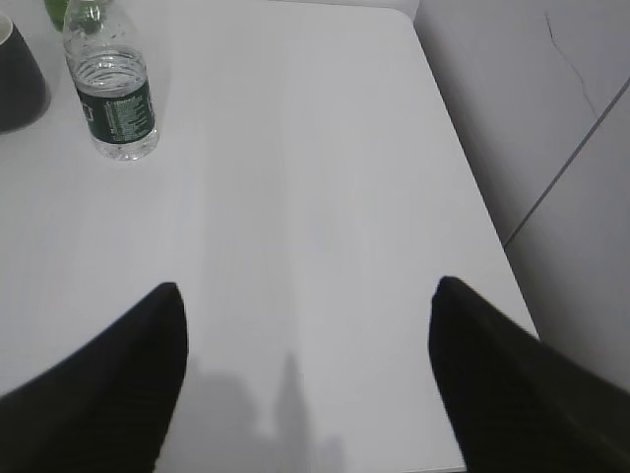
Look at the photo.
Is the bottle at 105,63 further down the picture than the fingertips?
no
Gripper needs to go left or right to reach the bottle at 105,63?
left
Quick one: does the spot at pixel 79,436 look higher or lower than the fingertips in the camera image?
lower
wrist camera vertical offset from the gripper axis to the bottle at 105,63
up: 27 mm
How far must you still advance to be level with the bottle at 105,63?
290 mm
